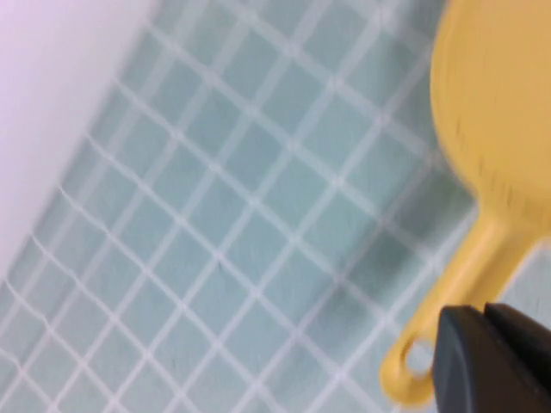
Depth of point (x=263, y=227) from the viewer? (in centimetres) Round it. 40 centimetres.
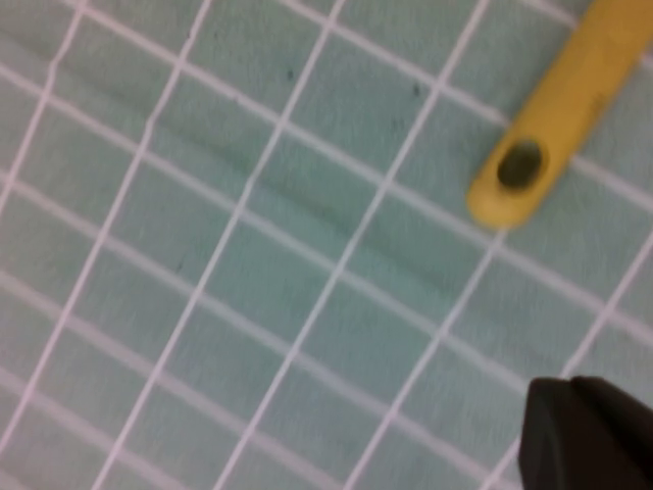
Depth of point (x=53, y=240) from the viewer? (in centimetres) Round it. 27 centimetres.
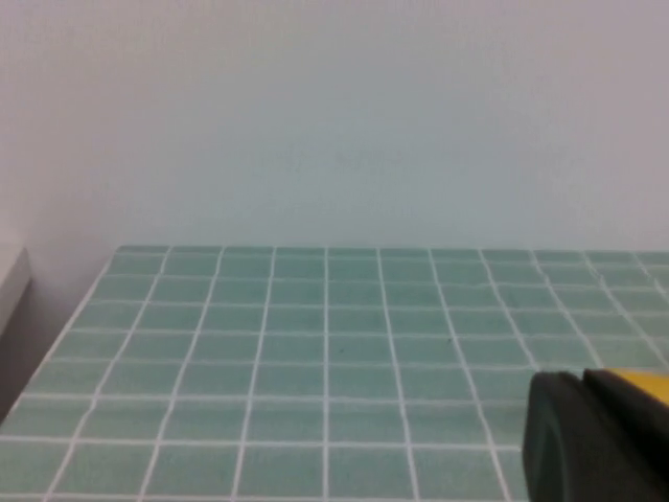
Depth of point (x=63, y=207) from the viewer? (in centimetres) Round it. 52 centimetres.
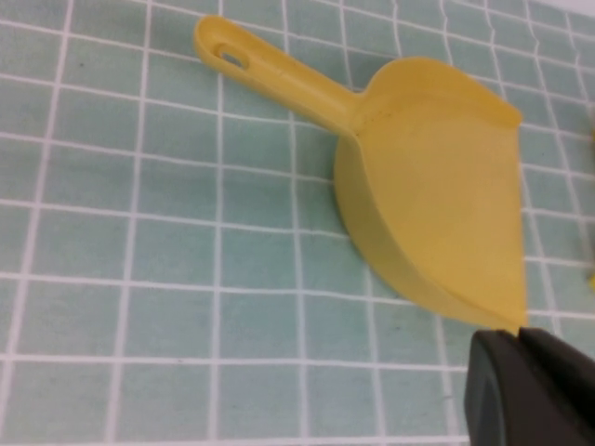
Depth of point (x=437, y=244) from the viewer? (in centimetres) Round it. 39 centimetres.
